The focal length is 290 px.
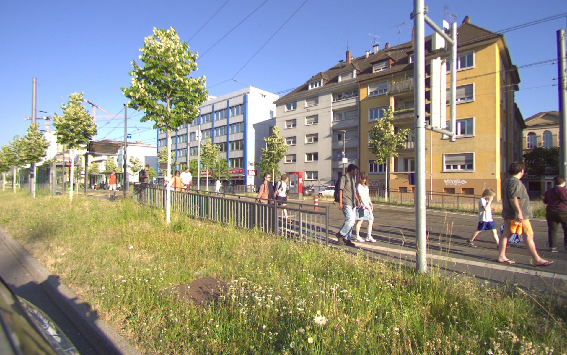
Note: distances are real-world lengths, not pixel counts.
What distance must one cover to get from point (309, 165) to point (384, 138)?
26595 mm

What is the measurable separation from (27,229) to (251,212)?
20.7ft

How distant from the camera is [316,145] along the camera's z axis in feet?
144

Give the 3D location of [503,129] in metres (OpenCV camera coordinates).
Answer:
(24.03, -4.90, 31.58)

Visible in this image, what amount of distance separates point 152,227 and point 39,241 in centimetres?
241

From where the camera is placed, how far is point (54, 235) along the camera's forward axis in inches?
291

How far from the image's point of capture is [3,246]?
22.4 ft

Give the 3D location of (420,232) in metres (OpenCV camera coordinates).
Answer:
(4.19, 1.62, 8.74)

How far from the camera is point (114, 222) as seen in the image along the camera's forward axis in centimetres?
851

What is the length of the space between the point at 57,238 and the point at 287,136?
4226 cm

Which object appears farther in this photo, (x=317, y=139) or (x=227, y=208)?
(x=317, y=139)

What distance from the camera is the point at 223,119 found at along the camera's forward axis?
196 ft

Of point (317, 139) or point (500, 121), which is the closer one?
point (500, 121)

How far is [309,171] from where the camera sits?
4476cm

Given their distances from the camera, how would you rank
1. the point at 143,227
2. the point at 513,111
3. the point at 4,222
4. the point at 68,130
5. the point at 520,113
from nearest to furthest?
the point at 143,227, the point at 4,222, the point at 68,130, the point at 513,111, the point at 520,113

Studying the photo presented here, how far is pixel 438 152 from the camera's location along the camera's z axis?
3064cm

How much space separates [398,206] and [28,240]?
16091 millimetres

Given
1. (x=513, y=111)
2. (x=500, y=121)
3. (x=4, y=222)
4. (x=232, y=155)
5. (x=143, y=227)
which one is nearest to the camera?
(x=143, y=227)

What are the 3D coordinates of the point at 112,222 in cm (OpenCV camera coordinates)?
(-493, 133, 869)

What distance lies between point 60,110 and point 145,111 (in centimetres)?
1074

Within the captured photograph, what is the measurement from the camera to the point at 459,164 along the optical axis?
29417mm

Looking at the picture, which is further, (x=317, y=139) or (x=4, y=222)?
(x=317, y=139)

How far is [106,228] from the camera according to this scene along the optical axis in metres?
8.23
